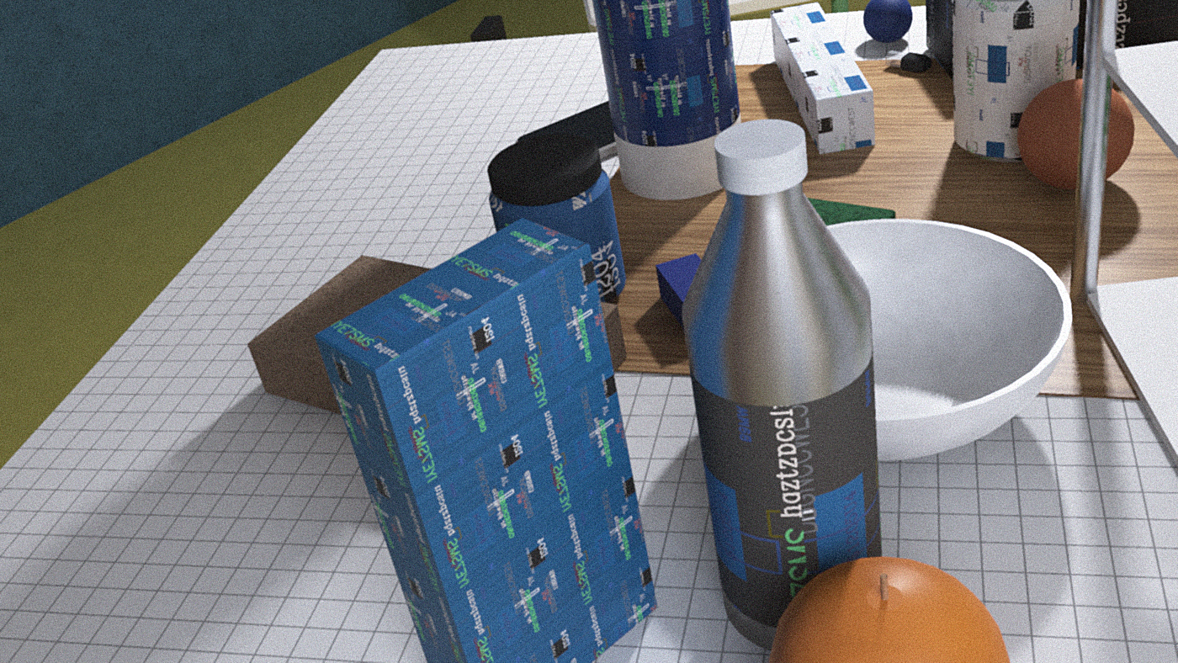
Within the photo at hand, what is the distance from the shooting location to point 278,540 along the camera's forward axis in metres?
0.609

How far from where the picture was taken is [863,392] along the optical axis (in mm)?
440

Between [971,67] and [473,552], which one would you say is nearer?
[473,552]

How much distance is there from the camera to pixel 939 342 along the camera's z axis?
0.642m

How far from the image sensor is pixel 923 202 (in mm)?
779

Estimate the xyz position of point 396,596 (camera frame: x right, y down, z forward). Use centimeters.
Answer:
(-8.8, 12.2, 56.3)

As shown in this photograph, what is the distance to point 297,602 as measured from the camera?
1.871 feet

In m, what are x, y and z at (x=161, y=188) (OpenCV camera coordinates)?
(-1.007, -0.338, 2.895)

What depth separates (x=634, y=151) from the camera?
830 millimetres

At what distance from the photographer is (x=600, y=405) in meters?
0.462

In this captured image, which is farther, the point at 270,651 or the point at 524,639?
the point at 270,651

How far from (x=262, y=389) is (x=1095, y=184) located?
0.475 metres

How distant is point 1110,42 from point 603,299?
0.302 meters

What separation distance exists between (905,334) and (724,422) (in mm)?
243

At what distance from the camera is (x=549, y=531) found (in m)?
0.466

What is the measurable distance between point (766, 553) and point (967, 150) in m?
0.442

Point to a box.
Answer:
[823,79]

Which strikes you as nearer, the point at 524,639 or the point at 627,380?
the point at 524,639
